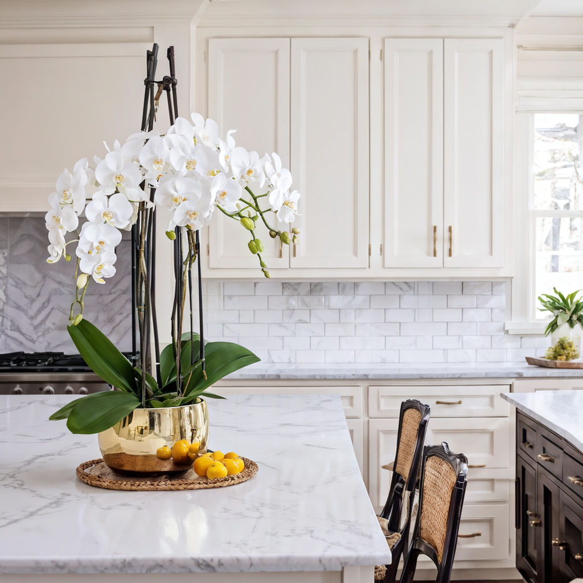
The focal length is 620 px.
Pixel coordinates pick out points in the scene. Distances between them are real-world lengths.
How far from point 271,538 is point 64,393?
2.27 m

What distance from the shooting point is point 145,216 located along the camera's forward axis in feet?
4.28

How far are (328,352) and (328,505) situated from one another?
8.37 feet

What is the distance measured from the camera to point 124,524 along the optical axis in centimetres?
106

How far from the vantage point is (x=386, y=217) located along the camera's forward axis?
3.36 m

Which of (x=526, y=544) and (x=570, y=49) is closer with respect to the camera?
(x=526, y=544)

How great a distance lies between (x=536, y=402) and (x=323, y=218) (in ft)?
5.02

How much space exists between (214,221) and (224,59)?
894mm

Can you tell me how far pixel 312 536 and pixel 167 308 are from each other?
94.2 inches

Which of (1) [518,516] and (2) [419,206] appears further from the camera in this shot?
(2) [419,206]

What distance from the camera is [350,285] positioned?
3.72 m

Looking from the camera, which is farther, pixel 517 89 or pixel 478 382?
pixel 517 89

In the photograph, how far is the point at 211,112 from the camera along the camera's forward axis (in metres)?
3.37

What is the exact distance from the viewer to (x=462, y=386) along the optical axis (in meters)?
3.15

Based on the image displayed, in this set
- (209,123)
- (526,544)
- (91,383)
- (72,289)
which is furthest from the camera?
(72,289)

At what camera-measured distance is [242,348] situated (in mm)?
1456

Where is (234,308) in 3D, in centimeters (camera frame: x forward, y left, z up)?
(373, 34, -10)

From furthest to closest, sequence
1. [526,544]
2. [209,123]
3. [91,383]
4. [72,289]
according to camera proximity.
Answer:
[72,289] > [91,383] > [526,544] > [209,123]

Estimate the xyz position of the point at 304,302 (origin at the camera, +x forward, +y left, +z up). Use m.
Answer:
(3.73, -0.08, -0.06)

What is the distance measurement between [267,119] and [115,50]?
0.88 m

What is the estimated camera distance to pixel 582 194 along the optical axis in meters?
3.80

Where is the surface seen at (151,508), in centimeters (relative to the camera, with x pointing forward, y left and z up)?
(115, 26, -40)

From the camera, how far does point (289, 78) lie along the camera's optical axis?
11.0ft
